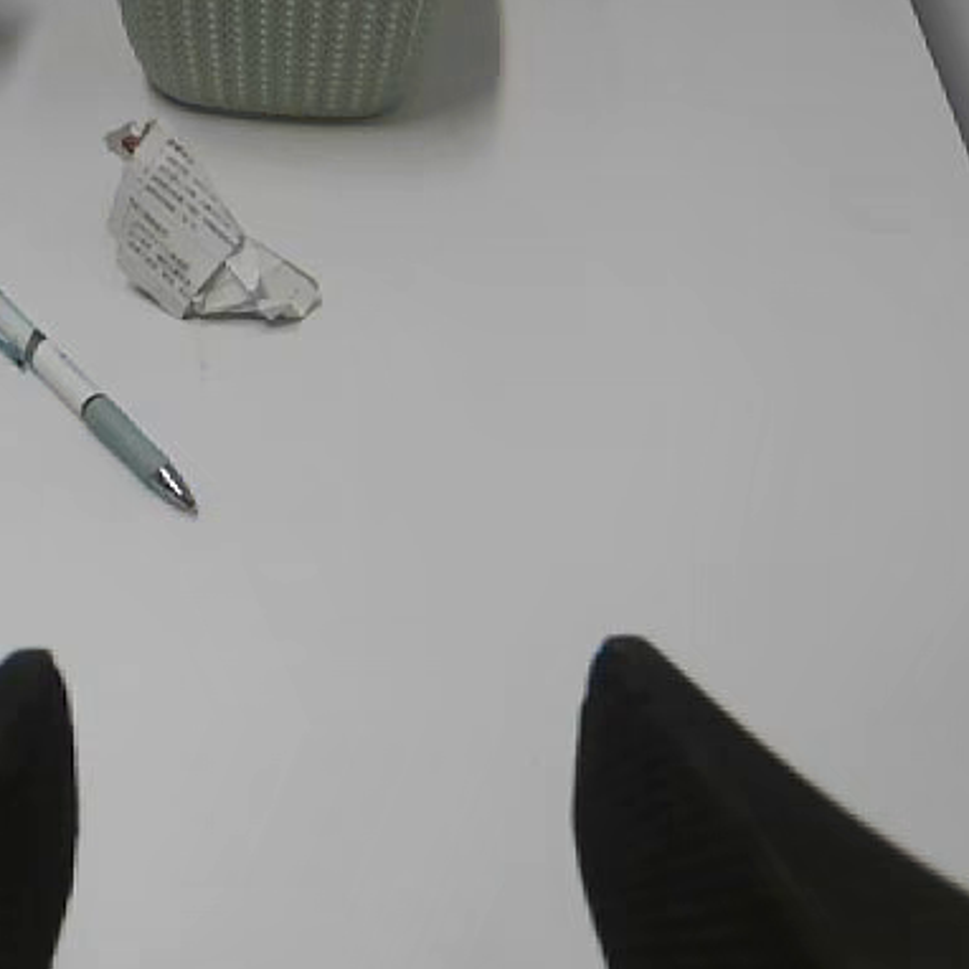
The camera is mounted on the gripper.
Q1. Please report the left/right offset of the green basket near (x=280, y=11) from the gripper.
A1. Left 13 mm.

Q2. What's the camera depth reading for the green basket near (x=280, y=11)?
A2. 486 mm.

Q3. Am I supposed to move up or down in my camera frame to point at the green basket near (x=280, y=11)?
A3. Up.

